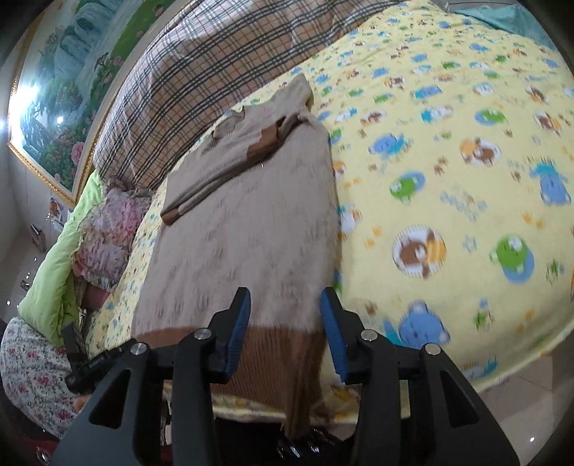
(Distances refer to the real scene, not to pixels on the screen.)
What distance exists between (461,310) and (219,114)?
70.4 centimetres

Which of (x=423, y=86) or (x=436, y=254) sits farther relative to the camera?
(x=423, y=86)

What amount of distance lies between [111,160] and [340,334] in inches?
37.97

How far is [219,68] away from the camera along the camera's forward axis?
46.6 centimetres

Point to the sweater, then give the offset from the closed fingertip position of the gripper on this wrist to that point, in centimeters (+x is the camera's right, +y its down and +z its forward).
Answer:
[250, 222], offset (-4.3, -5.5, 13.8)

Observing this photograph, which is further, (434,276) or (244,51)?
(244,51)

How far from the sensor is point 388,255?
0.396 ft

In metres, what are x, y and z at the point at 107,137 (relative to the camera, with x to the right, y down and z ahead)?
(-0.679, -0.384, 0.574)

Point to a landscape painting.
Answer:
(60, 107)

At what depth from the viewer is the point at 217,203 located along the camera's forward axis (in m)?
0.356

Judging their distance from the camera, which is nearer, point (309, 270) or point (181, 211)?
point (309, 270)

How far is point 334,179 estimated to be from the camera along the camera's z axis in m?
0.190

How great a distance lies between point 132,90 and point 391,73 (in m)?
0.733

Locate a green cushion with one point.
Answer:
(57, 258)

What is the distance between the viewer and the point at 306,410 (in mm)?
107

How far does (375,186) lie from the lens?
15.3 centimetres

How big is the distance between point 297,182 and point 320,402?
0.197 meters

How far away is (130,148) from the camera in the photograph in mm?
607

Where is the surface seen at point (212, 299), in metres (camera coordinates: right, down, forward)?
(-0.080, 0.069, 0.229)

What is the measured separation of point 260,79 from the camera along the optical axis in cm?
50.9

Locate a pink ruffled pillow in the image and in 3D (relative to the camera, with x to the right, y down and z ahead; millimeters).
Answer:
(107, 229), at (-652, -29, 620)
